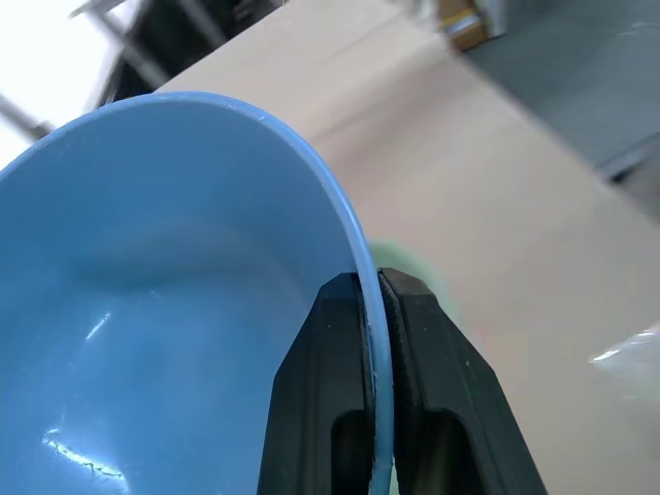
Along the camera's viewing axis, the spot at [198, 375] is 12.8 centimetres out.
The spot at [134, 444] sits 12.9 centimetres from the camera.
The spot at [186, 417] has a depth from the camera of 12.7 centimetres.
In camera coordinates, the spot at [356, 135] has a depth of 36.8 centimetres.
